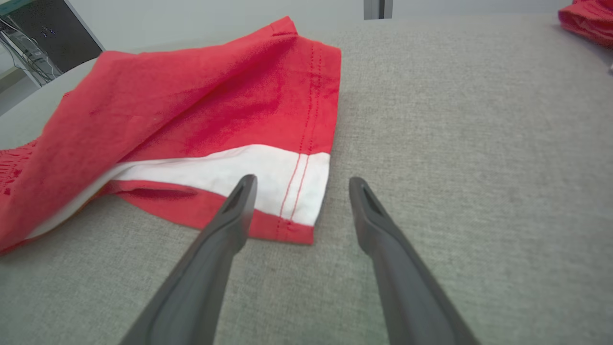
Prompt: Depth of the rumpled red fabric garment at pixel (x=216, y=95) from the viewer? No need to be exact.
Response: 15 centimetres

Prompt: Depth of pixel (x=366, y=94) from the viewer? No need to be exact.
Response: 17 centimetres

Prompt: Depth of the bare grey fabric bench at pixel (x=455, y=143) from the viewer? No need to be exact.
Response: 13 centimetres

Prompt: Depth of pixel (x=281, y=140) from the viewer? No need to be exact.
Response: 14 centimetres

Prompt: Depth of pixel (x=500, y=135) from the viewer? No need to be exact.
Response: 13 centimetres

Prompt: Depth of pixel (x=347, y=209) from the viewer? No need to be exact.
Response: 12 centimetres

